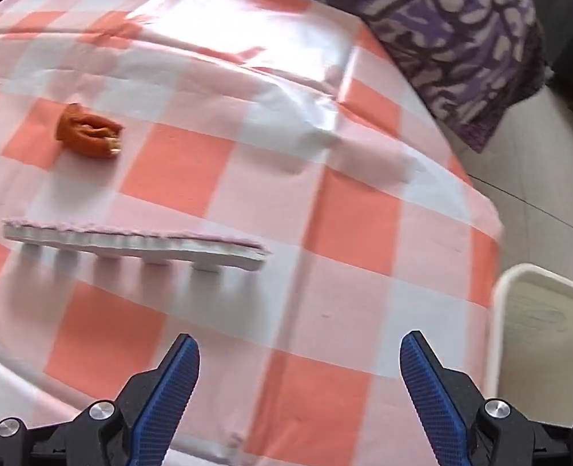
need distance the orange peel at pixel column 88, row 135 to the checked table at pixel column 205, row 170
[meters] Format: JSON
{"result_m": 0.077}

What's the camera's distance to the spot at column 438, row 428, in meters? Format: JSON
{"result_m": 0.076}

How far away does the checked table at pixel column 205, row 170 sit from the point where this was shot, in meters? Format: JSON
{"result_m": 0.204}

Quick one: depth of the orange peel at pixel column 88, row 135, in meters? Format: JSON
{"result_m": 0.182}

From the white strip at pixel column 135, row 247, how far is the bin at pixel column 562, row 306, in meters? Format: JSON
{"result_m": 0.332}

